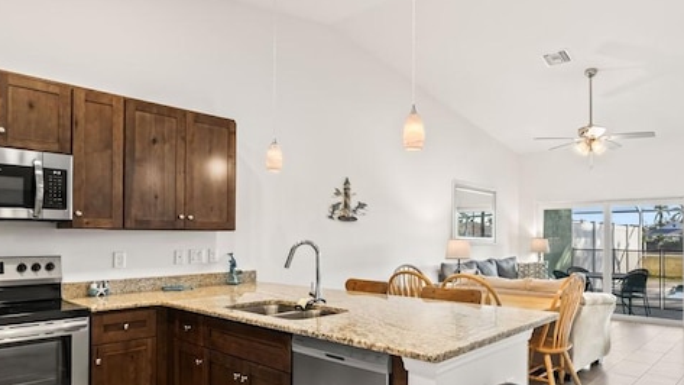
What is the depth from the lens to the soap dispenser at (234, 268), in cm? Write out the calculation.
Opposite edges: (233, 252), (233, 285)
Actual span across the view ≈ 28.2 cm
Apparent span = 285 − 252 = 33 px
Focal length ≈ 480 px
Distance = focal length × actual span ÷ apparent span = 480 × 28.2 ÷ 33 = 410.2 cm
